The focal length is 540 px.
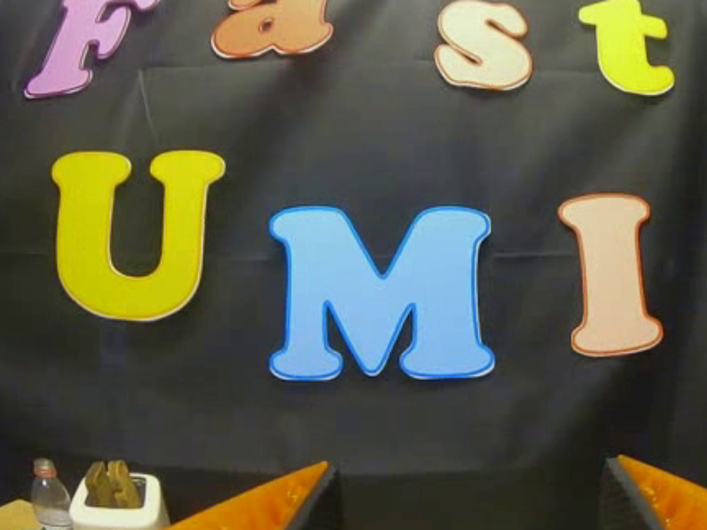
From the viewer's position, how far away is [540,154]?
863mm

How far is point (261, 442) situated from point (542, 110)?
2.687 feet

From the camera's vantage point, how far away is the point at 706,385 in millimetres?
732

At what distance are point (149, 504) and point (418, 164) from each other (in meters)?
0.73

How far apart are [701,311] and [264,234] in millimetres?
759

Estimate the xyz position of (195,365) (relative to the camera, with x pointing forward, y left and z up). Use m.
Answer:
(0.831, 0.265, -0.185)

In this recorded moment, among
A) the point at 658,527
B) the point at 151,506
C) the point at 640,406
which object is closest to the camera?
the point at 658,527

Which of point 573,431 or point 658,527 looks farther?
point 573,431

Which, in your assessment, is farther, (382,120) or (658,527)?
(382,120)

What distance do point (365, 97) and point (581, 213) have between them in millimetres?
447

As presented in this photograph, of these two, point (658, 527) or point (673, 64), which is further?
point (673, 64)

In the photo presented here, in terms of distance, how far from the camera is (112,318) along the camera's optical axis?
842 millimetres

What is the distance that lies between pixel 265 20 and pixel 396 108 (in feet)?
1.13

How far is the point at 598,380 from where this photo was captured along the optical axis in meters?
0.78

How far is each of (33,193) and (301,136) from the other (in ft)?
1.75

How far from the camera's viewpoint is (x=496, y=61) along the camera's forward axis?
0.91 meters

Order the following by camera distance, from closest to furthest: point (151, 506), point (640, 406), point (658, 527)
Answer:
point (658, 527) < point (151, 506) < point (640, 406)

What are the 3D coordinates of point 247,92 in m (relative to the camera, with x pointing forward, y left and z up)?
(0.903, 0.204, 0.347)

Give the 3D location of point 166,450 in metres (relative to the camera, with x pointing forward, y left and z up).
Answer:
(0.810, 0.333, -0.351)

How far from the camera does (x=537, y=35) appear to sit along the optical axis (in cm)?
93.6

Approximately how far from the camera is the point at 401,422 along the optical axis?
79.3 centimetres

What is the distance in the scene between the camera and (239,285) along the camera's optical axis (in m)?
0.85

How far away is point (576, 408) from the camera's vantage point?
771 millimetres
